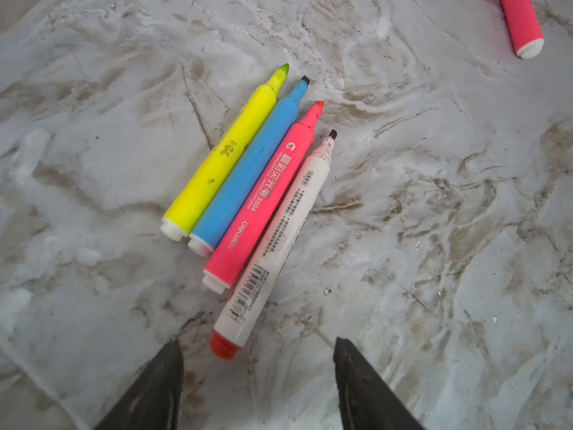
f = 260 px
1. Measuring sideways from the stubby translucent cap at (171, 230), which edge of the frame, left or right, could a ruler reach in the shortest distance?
left
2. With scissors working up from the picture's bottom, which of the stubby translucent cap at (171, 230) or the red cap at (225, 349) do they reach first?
the red cap
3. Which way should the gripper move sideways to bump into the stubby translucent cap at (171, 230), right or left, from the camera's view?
left
